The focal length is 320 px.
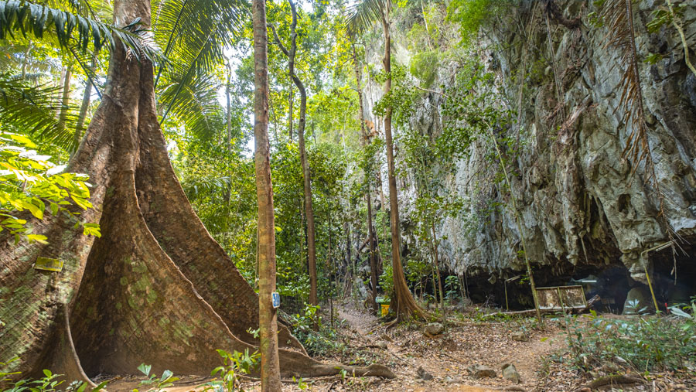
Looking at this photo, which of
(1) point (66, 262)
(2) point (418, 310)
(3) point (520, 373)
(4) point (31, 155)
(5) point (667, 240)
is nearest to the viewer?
(4) point (31, 155)

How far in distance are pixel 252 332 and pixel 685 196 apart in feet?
25.1

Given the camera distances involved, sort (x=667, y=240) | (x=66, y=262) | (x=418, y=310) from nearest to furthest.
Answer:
(x=66, y=262) < (x=667, y=240) < (x=418, y=310)

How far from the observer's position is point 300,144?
8.16 meters

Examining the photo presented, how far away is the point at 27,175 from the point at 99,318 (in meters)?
3.06

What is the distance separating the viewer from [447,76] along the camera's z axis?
1453 cm

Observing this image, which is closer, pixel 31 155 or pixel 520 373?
pixel 31 155

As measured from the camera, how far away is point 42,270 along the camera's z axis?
121 inches

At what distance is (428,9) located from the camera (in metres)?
16.5

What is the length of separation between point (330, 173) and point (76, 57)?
608 cm

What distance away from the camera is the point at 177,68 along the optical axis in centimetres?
713

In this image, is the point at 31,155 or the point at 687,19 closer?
the point at 31,155

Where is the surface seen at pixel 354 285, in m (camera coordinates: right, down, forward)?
(0.42, 5.67, 20.53)

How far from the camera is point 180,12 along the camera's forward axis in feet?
20.2

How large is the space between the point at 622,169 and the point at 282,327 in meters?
7.72

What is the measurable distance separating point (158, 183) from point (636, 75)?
5.42 meters

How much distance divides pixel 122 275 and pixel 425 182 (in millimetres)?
8248

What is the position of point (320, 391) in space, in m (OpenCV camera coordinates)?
(-0.33, 2.35, 3.91)

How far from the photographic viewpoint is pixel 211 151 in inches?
416

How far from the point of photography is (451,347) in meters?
7.25

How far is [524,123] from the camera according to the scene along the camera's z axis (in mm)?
10102

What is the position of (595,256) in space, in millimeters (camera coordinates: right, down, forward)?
(6959, 1699, 9148)
